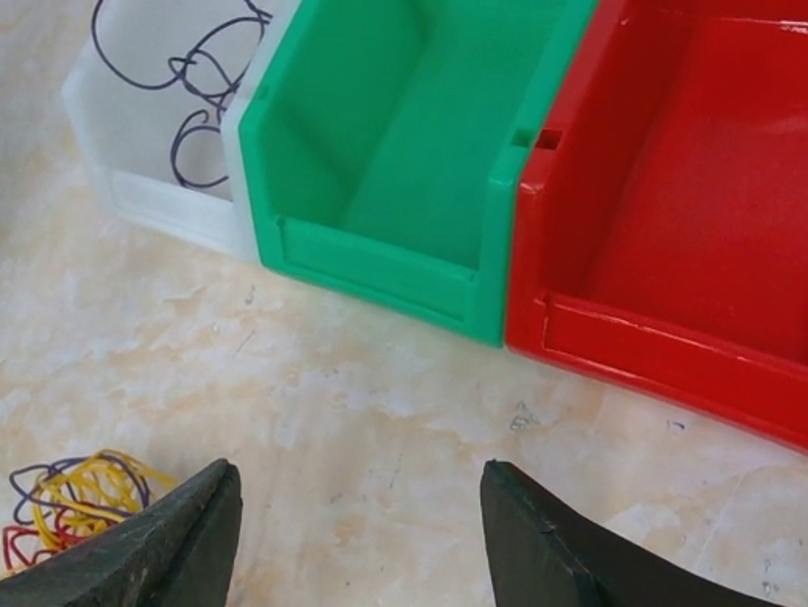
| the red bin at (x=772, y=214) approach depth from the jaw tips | 12.9 centimeters |
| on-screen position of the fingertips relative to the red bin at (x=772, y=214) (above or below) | below |
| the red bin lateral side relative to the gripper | right |
